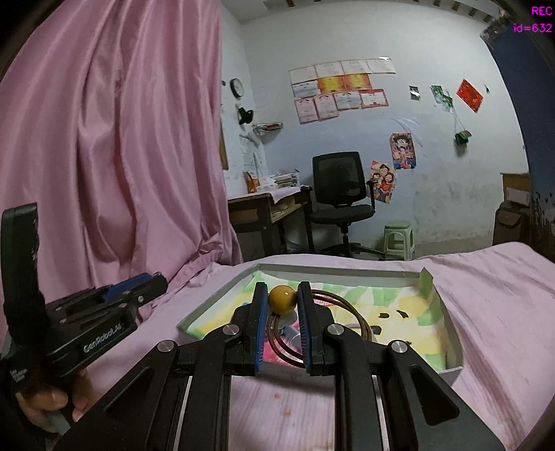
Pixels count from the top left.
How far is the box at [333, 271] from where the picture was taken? approx. 0.39 metres
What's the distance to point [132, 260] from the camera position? approx. 0.50 metres
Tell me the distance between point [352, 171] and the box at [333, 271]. approx. 1.52 metres
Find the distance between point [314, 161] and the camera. approx. 1.81 metres
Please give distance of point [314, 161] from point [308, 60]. approx. 1.18 metres
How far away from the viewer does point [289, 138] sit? approx. 1.96 metres
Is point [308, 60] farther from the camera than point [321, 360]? yes
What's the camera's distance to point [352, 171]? approx. 1.69 metres
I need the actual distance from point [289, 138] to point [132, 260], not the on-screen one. approx. 1.85 metres
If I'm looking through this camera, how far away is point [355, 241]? approx. 2.00 metres
